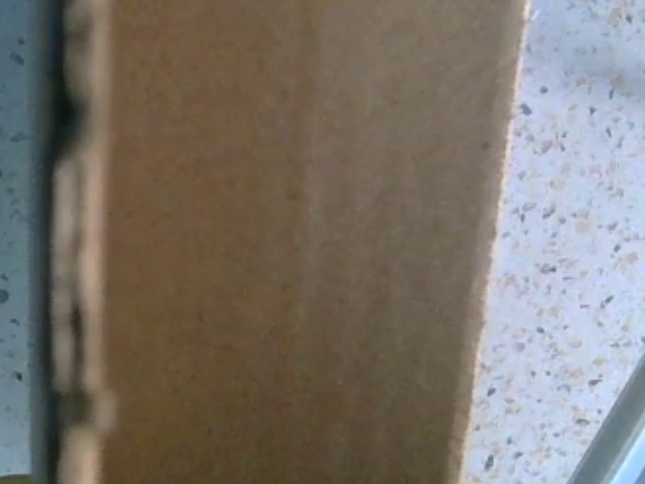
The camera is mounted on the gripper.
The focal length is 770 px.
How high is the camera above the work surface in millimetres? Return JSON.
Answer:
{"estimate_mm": 200}
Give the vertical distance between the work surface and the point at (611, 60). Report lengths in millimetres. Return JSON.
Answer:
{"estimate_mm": 0}
